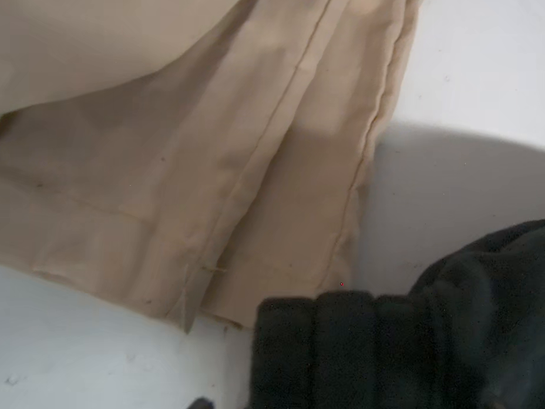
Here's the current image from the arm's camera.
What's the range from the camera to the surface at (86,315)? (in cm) roughly 16.2 centimeters
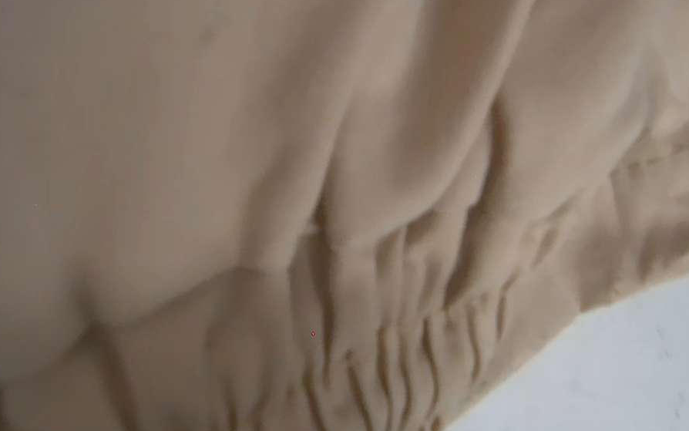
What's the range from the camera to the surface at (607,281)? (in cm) roughly 13.6 centimeters
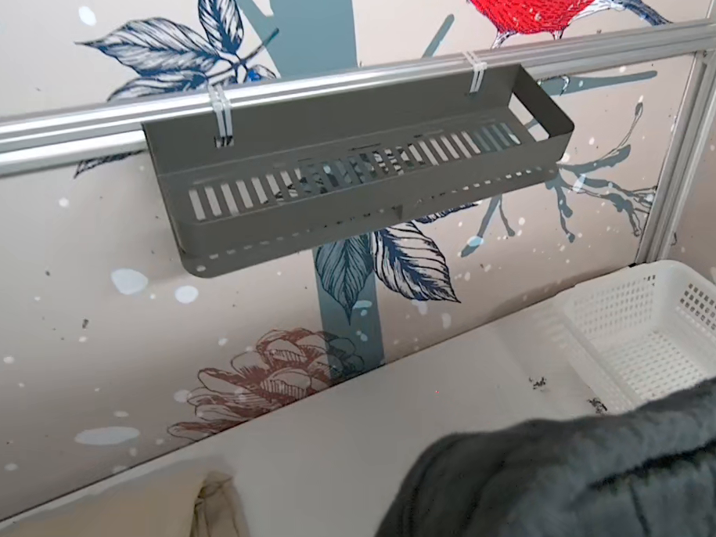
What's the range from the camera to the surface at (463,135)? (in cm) roughly 60.7 centimeters
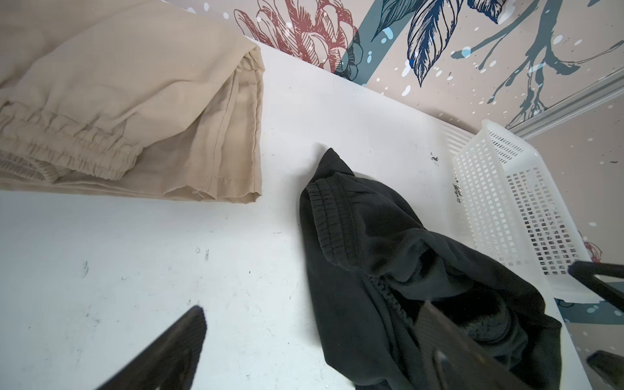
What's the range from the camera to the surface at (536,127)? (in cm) roughly 67.2 centimeters
